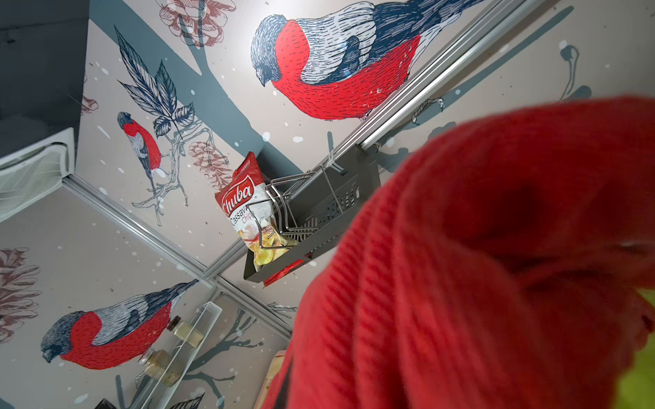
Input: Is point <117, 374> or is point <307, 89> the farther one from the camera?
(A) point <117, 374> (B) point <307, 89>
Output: (A) point <117, 374>
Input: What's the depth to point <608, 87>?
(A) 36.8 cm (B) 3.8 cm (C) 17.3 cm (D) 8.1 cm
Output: (A) 36.8 cm
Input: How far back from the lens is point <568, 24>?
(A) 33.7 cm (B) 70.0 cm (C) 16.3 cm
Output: (A) 33.7 cm
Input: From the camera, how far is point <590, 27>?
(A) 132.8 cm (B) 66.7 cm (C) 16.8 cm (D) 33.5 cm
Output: (D) 33.5 cm
